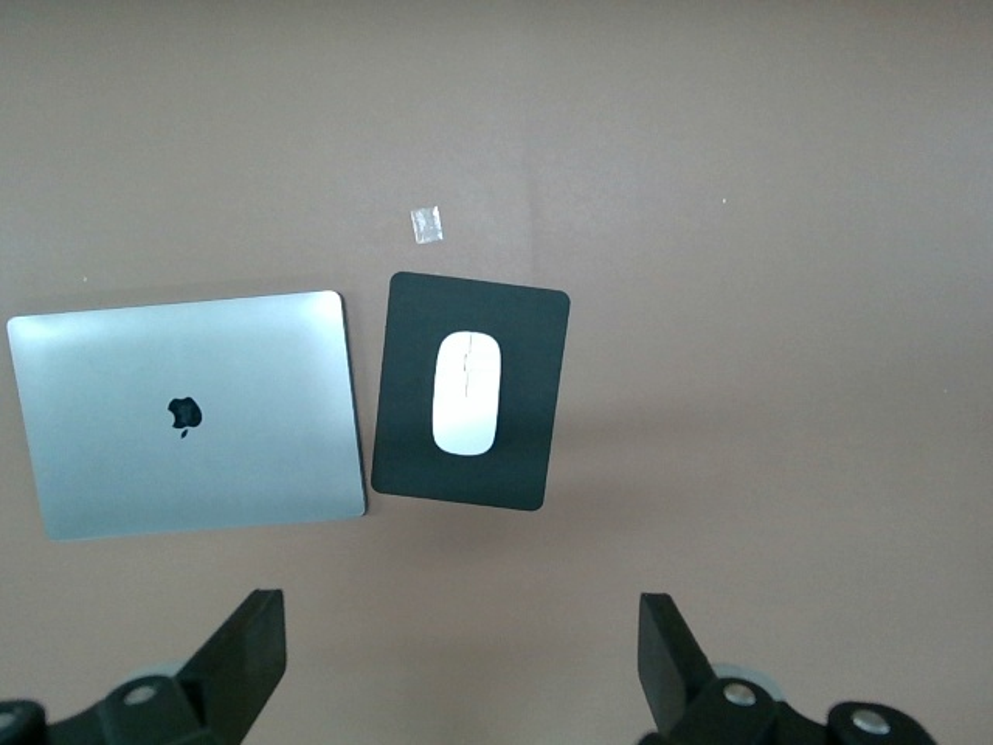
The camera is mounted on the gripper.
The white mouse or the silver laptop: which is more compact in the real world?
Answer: The white mouse.
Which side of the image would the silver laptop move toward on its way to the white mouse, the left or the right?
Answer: Right.
